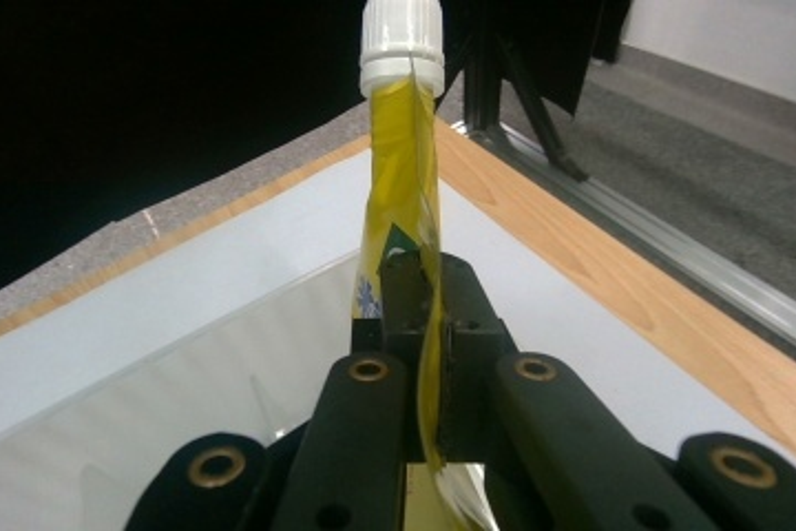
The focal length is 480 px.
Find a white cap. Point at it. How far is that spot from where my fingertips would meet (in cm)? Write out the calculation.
Where the fingertips would meet: pixel (417, 293), depth: about 11.2 cm
White cap: pixel (403, 38), depth: about 11.2 cm
Ahead = object depth - fingertip depth = 11.2 - 11.2 = 0.0 cm
Right of the fingertips: about -0.3 cm
Down from the fingertips: about -5.9 cm
Total distance = sqrt(ahead^2 + right^2 + down^2) = sqrt(0.0^2 + (-0.3)^2 + (-5.9)^2) = 5.9 cm
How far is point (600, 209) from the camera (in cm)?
122.6
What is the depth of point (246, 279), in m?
0.338
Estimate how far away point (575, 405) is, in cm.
6.2
